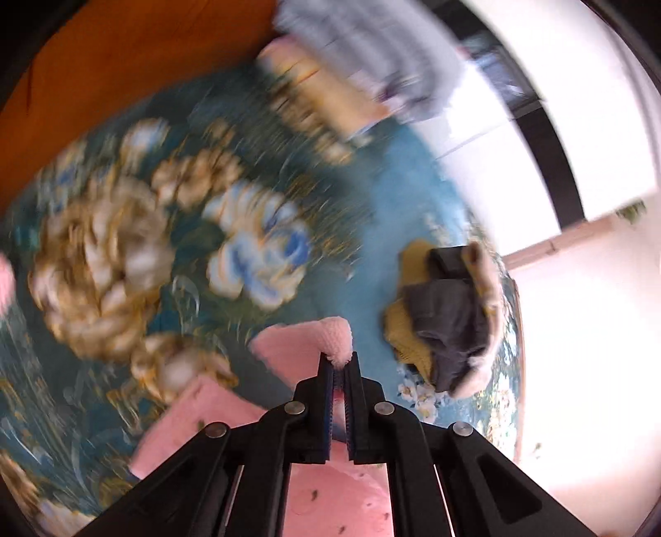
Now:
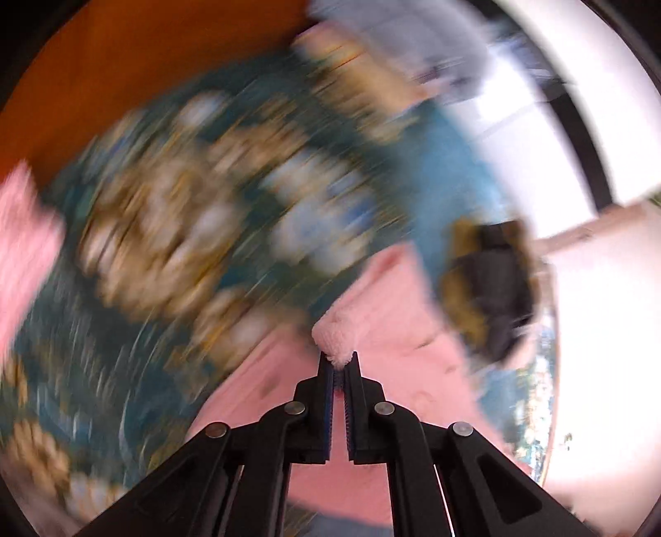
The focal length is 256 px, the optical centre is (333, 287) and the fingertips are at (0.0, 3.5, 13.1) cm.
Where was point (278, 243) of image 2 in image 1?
[216, 276]
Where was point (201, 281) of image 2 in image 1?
[138, 317]
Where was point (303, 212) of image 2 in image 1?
[245, 241]
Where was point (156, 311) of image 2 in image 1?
[99, 346]
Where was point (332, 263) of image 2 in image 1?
[271, 297]
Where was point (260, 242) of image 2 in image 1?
[199, 276]
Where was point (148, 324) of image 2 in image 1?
[92, 359]
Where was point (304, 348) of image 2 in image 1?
[233, 389]
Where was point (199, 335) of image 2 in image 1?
[136, 374]
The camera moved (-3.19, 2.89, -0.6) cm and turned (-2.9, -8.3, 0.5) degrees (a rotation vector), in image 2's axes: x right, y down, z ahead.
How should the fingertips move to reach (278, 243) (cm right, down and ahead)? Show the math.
Same point in image 1: (216, 276)
Lens distortion: small
Corrected for the turn = (216, 276) rotated by (2.9, 8.3, -0.5) degrees = (258, 265)
Disparity in y = 265 - 243 = 22 px
Pixels from centre = 265 - 287 = -22 px
Depth = (focal length * move down - pixels from centre * move ahead) / disparity = (256 * 2.89 - (-22) * (-0.6)) / 22 = (739.84 - 13.2) / 22 = 726.64 / 22 = 33.0 cm
Right of the camera ~ -7.3 cm
Down from the camera ~ -5.9 cm
From the fingertips = (right, down, depth) - fingertips = (-7.3, -5.9, 33.0) - (0.0, 3.5, 13.1) = (-7.3, -9.4, 19.9) cm
If I closed now, would that point be between the fingertips? no
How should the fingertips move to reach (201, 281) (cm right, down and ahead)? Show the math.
Same point in image 1: (138, 317)
Lens distortion: too large to triangulate
Estimated depth ~ 25.7 cm
Right of the camera ~ -14.6 cm
Down from the camera ~ -0.7 cm
From the fingertips = (right, down, depth) - fingertips = (-14.6, -0.7, 25.7) - (0.0, 3.5, 13.1) = (-14.6, -4.2, 12.6) cm
If I closed now, would that point be between the fingertips? no
